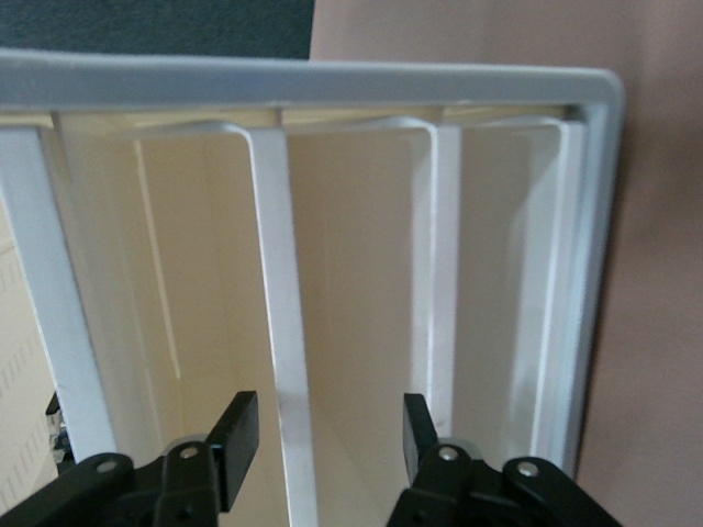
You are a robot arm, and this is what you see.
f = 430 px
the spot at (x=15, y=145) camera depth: 10.8 cm
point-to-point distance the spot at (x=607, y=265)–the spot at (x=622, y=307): 2.1 cm
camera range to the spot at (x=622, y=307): 20.2 cm
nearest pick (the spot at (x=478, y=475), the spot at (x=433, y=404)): the spot at (x=478, y=475)
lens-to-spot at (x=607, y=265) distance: 20.7 cm
